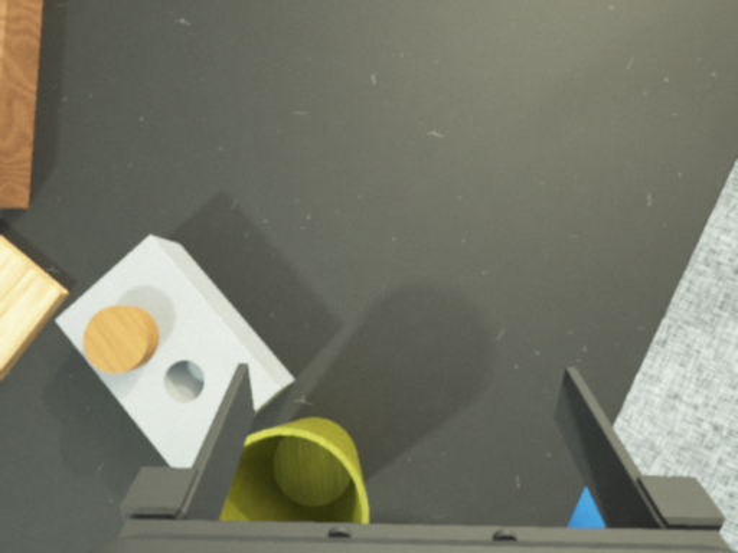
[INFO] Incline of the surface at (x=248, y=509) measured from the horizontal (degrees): 81
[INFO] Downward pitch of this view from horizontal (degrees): 84
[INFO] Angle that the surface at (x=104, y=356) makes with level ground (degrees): 0
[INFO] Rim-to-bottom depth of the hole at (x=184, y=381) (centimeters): 1.1
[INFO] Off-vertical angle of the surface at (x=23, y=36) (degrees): 0
